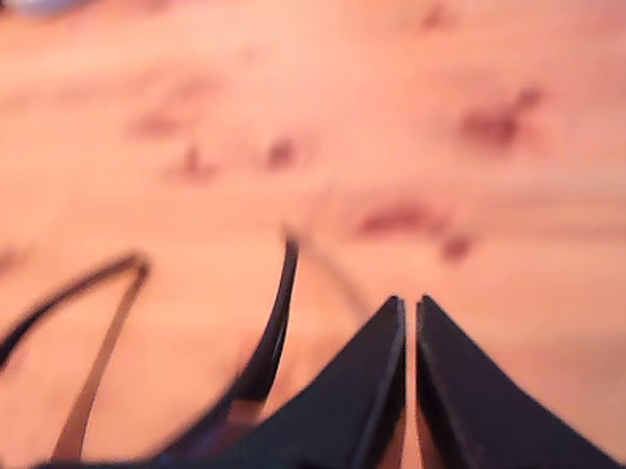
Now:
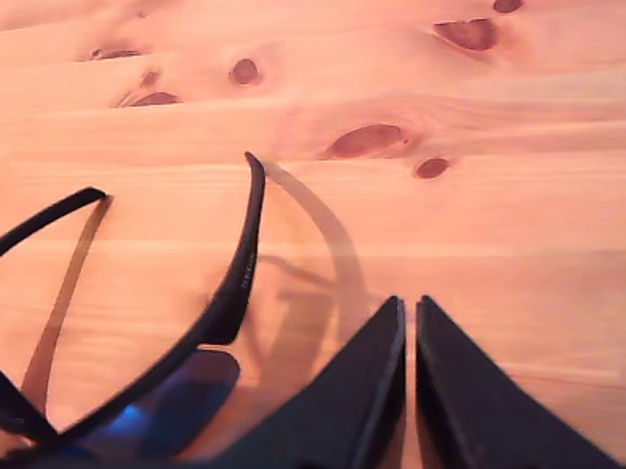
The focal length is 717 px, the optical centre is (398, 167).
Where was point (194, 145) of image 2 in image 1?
[231, 221]
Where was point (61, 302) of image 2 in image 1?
[97, 369]
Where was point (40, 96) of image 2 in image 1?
[86, 170]
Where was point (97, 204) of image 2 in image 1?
[136, 274]
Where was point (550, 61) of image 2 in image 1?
[568, 154]
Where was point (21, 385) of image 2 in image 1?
[54, 450]
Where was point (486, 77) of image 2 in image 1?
[509, 167]
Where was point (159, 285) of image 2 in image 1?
[193, 353]
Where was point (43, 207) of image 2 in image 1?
[85, 275]
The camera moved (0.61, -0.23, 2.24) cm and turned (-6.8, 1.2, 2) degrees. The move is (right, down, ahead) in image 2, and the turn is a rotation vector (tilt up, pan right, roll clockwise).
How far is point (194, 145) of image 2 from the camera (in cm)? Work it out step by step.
Match in image 1: (231, 221)
Lens distortion: small
Corrected for the turn = (231, 221) rotated by (6.8, -1.2, -2) degrees = (216, 142)
Disparity in x = 216 - 194 = 22 px
Pixels from centre = 216 - 398 = -182 px
Depth = (focal length * move right - pixels from centre * move ahead) / disparity = (717 * 0.61 - (-182) * 2.24) / 22 = (437.37 - (-407.68)) / 22 = 845.05 / 22 = 38.4 cm
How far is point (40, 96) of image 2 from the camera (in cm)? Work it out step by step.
Match in image 1: (86, 170)
Lens distortion: small
Corrected for the turn = (86, 170) rotated by (6.8, -1.2, -2) degrees = (65, 96)
Disparity in x = 65 - 40 = 25 px
Pixels from centre = 65 - 398 = -333 px
Depth = (focal length * move right - pixels from centre * move ahead) / disparity = (717 * 0.61 - (-333) * 2.24) / 25 = (437.37 - (-745.92)) / 25 = 1183.29 / 25 = 47.3 cm
